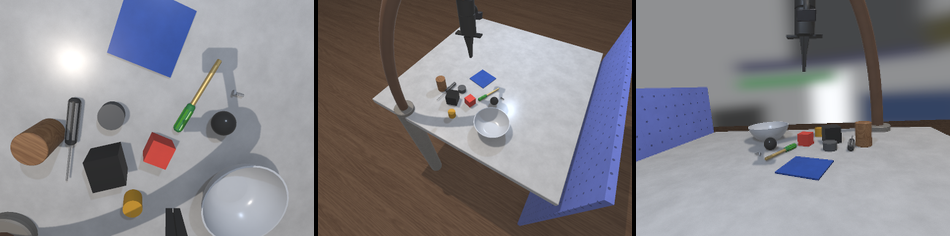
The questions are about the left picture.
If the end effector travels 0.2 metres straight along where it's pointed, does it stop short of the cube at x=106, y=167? no
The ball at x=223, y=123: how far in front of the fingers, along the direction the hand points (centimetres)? 19.5 centimetres ahead.
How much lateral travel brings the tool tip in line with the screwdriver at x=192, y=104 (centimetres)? It comes to 4.8 centimetres to the right.
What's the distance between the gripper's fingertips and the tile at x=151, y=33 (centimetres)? About 25.4 centimetres.
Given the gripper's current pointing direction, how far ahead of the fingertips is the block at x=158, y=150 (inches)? 7.3 inches or so.
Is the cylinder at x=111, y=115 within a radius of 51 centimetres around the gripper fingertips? yes
